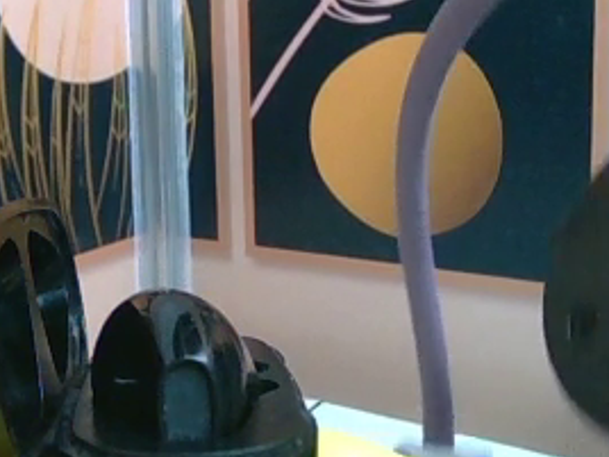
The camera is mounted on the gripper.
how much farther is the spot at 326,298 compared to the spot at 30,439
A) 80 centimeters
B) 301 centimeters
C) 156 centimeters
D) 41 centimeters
A
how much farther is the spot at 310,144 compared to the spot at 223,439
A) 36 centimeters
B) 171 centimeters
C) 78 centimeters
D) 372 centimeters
C
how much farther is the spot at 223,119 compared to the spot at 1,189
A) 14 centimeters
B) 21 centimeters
A
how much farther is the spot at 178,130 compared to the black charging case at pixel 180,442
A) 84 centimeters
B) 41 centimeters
A
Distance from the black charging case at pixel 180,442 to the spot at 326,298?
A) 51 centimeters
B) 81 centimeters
B
